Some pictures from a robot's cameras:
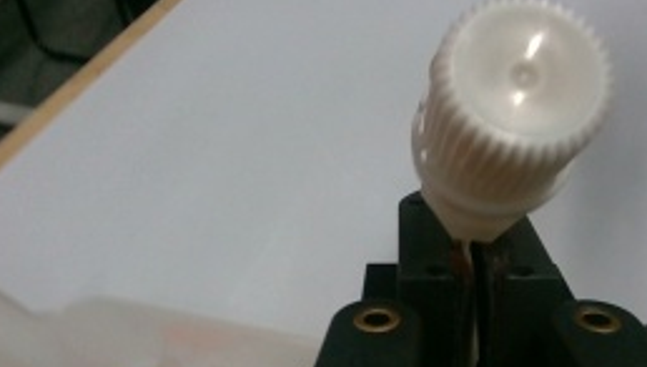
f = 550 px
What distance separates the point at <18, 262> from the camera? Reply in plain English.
The distance from the camera to the point at <18, 262> comes out to 33.8 cm.
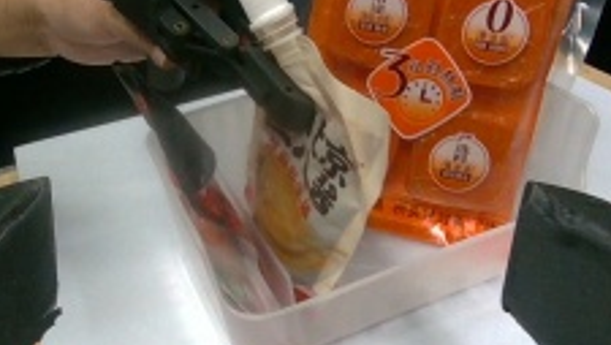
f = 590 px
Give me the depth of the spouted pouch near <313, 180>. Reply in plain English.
The spouted pouch near <313, 180> sits 26.1 cm from the camera.
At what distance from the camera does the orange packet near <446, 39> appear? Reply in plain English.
The orange packet near <446, 39> is at a depth of 36.5 cm.
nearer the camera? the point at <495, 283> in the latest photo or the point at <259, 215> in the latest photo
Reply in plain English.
In the comparison between the point at <495, 283> in the latest photo and the point at <259, 215> in the latest photo, the closer to the camera is the point at <259, 215> in the latest photo.
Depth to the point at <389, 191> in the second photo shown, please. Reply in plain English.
The depth of the point at <389, 191> in the second photo shown is 39.6 cm.
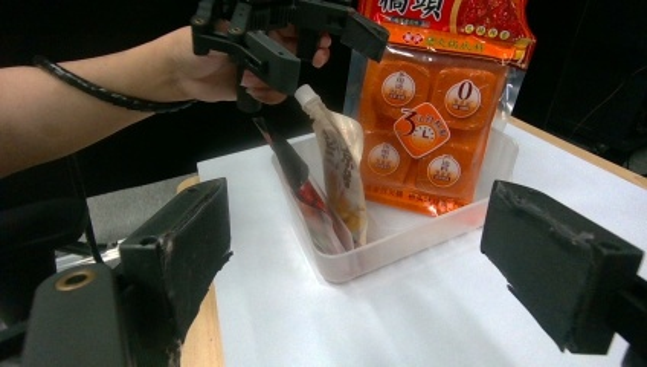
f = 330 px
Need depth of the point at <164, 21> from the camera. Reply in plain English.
The range from the camera to the point at <164, 21> is 98.1 cm.
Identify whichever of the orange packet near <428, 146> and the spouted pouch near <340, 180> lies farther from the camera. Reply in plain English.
Ranking the orange packet near <428, 146> and the spouted pouch near <340, 180> by depth, the farther comes out as the orange packet.
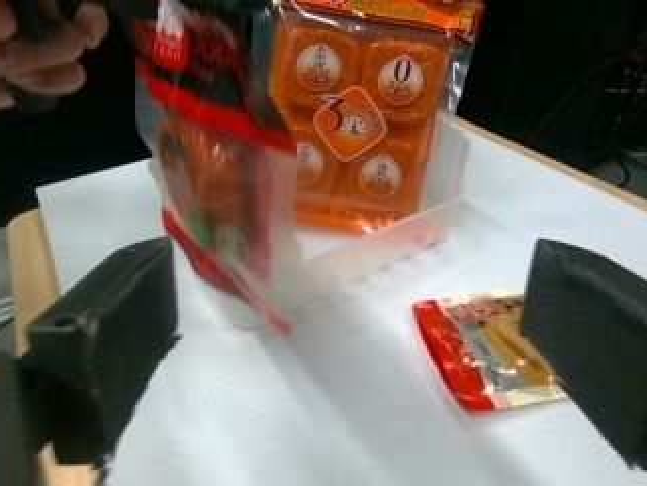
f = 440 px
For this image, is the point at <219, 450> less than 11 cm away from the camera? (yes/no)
no
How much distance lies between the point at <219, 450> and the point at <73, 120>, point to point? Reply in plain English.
The distance of the point at <219, 450> from the point at <73, 120> is about 117.6 cm.
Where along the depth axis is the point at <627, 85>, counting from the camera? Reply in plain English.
The point at <627, 85> appears at a camera distance of 160.2 cm.
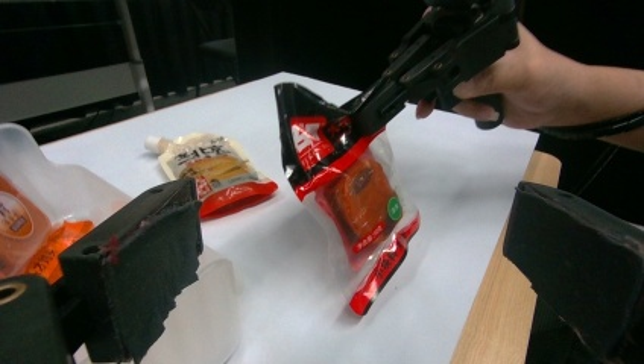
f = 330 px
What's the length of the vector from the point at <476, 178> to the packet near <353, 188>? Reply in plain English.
Measured point to point, the point at <476, 178> and the packet near <353, 188> are 22.2 cm apart.
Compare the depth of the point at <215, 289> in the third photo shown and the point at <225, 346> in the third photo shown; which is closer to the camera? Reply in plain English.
Of the point at <225, 346> in the third photo shown and the point at <215, 289> in the third photo shown, the one nearer the lens is the point at <225, 346> in the third photo shown.
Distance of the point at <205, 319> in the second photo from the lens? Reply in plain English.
The depth of the point at <205, 319> in the second photo is 35.1 cm.
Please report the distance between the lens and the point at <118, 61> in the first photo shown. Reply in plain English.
Relative to the camera, the point at <118, 61> in the first photo shown sits at a depth of 48.7 cm.
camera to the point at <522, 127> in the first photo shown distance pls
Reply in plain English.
As far as I can tell, the point at <522, 127> in the first photo shown is 6.9 cm from the camera.
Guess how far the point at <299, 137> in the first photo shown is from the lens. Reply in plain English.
In camera coordinates, the point at <299, 137> in the first photo shown has a depth of 37.1 cm.
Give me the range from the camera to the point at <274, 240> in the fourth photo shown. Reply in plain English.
As far as I can tell, the point at <274, 240> in the fourth photo shown is 16.6 cm from the camera.
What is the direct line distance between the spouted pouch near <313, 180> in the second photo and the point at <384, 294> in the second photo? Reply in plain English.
The distance separating the spouted pouch near <313, 180> in the second photo and the point at <384, 294> in the second photo is roughly 9.5 cm.
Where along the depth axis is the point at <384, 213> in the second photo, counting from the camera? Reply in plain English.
As far as I can tell, the point at <384, 213> in the second photo is 40.3 cm from the camera.
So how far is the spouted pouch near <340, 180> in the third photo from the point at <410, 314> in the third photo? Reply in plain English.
The distance of the spouted pouch near <340, 180> in the third photo from the point at <410, 314> in the third photo is about 13.6 cm.
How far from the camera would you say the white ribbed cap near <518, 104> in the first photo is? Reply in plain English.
The range from the camera to the white ribbed cap near <518, 104> in the first photo is 7.0 cm.
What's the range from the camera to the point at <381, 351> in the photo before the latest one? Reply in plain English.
Seen from the camera, the point at <381, 351> in the photo before the latest one lies at a depth of 30.7 cm.
